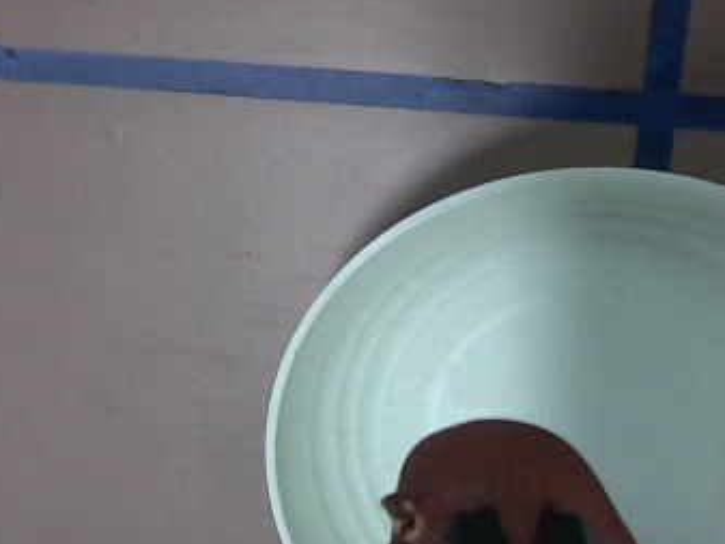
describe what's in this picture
A pale green round dish sits on a brownish-grey surface marked with blue tape, with a dark reddish-brown rounded object in front of it at the bottom edge.
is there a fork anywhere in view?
No, there's no fork in view.
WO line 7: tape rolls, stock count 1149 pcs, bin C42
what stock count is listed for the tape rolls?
1149 pcs
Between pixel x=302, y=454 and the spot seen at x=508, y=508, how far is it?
16.8 cm
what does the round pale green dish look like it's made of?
It looks like plastic.
